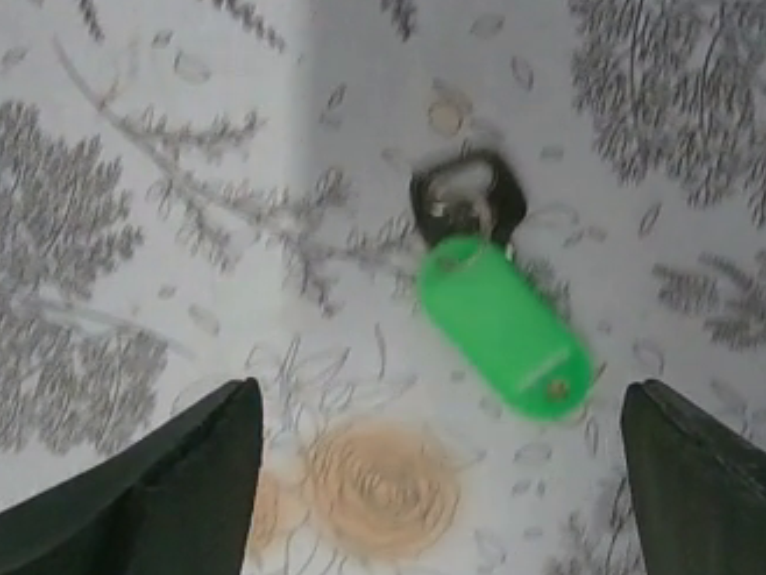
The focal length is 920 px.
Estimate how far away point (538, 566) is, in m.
0.23
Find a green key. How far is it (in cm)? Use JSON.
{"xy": [478, 296], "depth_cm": 20.4}
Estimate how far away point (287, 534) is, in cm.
23.3
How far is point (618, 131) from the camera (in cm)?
19.4
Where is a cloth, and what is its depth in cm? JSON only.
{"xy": [96, 15], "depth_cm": 20.4}
